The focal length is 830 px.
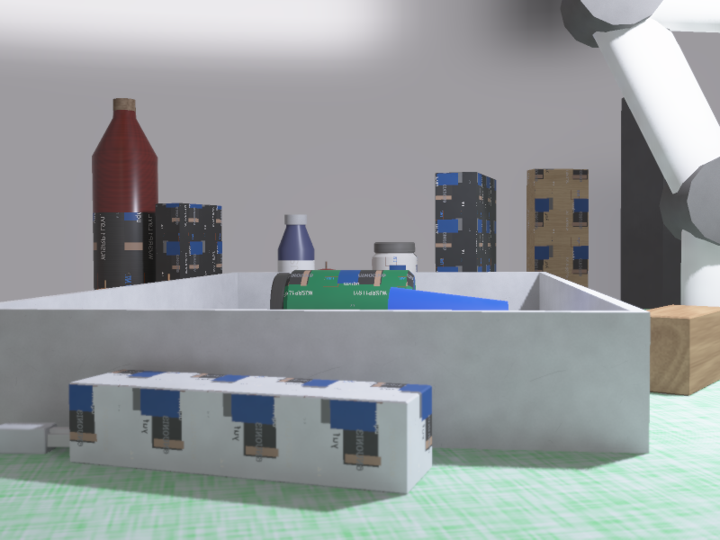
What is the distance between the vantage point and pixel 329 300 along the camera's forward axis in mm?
878

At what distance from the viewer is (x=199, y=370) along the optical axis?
1.544ft

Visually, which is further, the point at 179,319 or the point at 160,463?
the point at 179,319

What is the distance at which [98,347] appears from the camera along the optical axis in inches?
18.82

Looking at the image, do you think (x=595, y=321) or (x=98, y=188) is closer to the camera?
(x=595, y=321)

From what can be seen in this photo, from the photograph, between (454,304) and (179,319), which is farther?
(454,304)

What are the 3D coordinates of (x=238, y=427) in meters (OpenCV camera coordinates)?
(-0.058, 0.075, 0.396)

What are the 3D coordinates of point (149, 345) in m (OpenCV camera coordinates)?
(-0.120, 0.043, 0.474)

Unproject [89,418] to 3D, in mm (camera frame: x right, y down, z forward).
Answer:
(-138, 76, 423)

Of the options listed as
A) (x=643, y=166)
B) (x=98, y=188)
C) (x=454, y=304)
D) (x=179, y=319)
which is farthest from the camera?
(x=643, y=166)

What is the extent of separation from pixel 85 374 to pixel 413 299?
0.864 ft

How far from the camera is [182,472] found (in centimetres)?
40.7

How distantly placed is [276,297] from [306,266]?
0.676ft

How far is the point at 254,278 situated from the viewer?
107.3cm

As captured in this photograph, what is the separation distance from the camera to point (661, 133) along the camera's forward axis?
84.8 centimetres

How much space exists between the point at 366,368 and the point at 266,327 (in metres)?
0.061

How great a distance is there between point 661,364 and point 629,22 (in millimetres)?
382

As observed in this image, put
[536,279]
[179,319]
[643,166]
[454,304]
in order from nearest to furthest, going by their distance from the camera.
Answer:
[179,319]
[454,304]
[536,279]
[643,166]

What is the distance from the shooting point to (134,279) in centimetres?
111.1

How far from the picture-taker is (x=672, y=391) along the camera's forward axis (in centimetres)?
60.7

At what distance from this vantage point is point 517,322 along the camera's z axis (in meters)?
0.447

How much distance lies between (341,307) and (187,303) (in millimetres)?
165

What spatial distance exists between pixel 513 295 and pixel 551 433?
1.946ft
